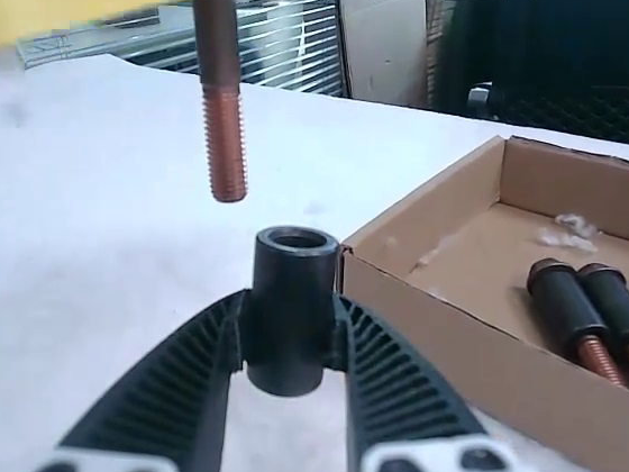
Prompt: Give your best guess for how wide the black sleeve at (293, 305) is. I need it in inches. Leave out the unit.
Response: 0.9

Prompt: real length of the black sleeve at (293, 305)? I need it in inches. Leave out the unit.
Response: 1.6

